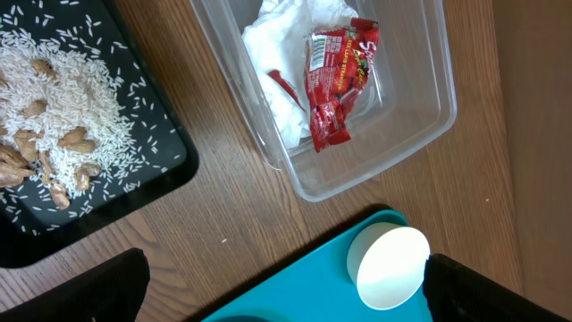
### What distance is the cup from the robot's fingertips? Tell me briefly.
Looks like 32.6 centimeters.

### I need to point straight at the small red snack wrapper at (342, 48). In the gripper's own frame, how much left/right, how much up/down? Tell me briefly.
The gripper should go 5.1 centimeters right and 4.9 centimeters up.

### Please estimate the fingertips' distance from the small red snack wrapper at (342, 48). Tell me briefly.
It measures 22.7 centimeters.

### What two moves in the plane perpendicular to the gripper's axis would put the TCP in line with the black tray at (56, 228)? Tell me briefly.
The gripper should go 22.0 centimeters left and 10.6 centimeters down.

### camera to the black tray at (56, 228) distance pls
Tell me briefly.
Roughly 27.5 centimeters.

